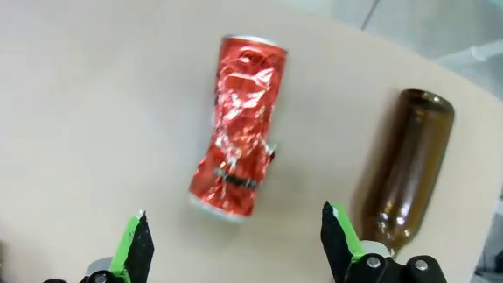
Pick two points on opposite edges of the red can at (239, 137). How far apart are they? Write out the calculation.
Actual size ≈ 12.4 cm
Opposite edges: (222, 215), (261, 39)
Apparent size = √((261 − 222)² + (215 − 39)²) = 180 px
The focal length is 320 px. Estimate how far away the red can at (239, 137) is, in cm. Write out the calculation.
Distance from the camera = focal length × actual size ÷ apparent size = 320 × 12.4 ÷ 180 = 22.0 cm
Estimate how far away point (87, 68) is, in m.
0.264
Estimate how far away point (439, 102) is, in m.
0.209
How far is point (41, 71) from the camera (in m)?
0.265
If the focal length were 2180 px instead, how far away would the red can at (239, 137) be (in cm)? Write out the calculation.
Distance from the camera = focal length × actual size ÷ apparent size = 2180 × 12.4 ÷ 180 = 150.2 cm
